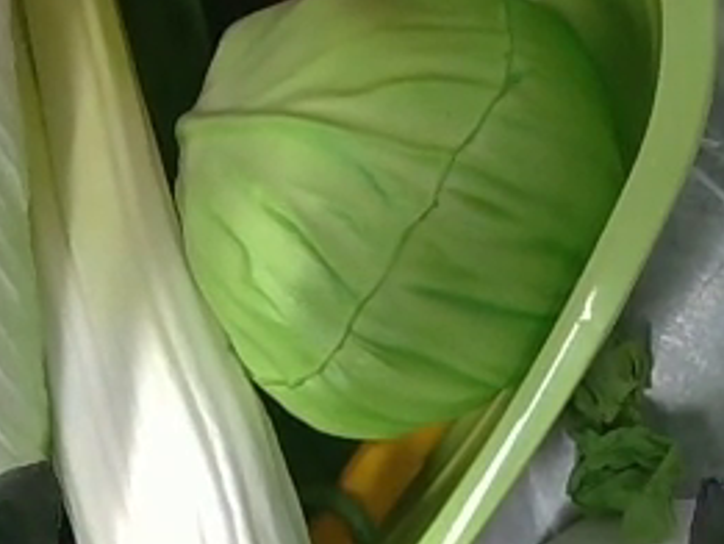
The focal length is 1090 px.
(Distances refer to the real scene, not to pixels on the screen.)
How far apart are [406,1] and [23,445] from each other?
11.2 cm

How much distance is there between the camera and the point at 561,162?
0.20 meters

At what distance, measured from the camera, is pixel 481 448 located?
0.682 ft

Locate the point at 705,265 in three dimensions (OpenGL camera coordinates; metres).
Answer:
(0.083, 0.002, -0.259)

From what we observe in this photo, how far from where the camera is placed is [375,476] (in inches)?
11.03

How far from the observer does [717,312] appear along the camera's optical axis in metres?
0.26

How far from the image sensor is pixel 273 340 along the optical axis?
0.21 metres

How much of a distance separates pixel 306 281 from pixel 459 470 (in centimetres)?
7.1

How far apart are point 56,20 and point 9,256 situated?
0.177ft

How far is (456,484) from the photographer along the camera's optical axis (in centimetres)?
22.5

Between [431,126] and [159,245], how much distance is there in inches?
2.66

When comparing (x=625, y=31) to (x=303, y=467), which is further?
(x=303, y=467)

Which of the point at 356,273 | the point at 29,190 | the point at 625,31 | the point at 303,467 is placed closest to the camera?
the point at 356,273

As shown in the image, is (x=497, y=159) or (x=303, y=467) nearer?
(x=497, y=159)

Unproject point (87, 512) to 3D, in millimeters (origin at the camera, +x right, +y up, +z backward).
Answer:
(-57, -50, -226)

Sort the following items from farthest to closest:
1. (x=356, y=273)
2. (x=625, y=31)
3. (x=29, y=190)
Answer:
1. (x=625, y=31)
2. (x=29, y=190)
3. (x=356, y=273)

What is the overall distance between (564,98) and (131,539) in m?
0.12

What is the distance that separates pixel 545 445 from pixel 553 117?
0.366ft

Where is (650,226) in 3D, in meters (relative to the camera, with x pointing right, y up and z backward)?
(0.049, 0.008, -0.185)

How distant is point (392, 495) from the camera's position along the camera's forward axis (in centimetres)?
28.1

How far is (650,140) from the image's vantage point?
18.2 centimetres

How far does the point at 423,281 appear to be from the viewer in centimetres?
19.3
